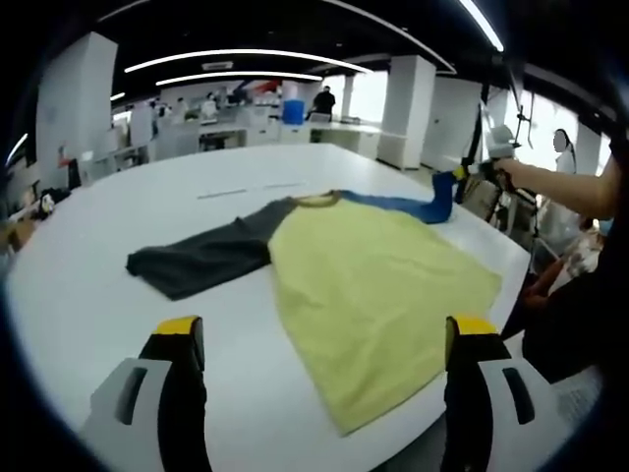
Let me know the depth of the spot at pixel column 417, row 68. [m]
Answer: 2.947 metres
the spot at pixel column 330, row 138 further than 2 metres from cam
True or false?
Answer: true
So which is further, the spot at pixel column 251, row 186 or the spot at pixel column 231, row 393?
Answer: the spot at pixel column 251, row 186
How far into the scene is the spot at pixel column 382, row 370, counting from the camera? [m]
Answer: 0.168 metres
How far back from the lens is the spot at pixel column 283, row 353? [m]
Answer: 0.179 metres
